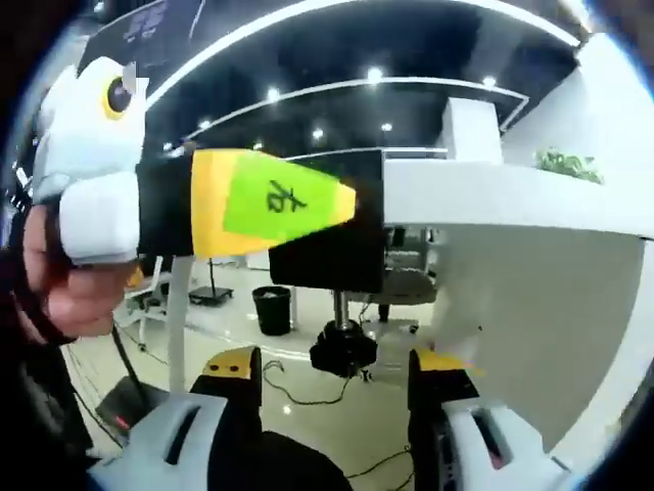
Seen from the camera, which is farther off, the spot at (471, 112) or the spot at (302, 386)? Format: JSON
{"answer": "spot at (471, 112)"}
What's the depth of the spot at (315, 375) in this frame in cm? Format: JSON
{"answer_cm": 93.0}
How far does the spot at (280, 357) lie from the point of view of this shot in cm? Format: JSON
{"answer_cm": 107.9}
Looking at this photo, what's the depth of the spot at (383, 336) in cm? Format: JSON
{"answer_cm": 130.0}
Is it the spot at (470, 148) or the spot at (393, 366) that's farther from the camera? Format: JSON
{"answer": "spot at (470, 148)"}
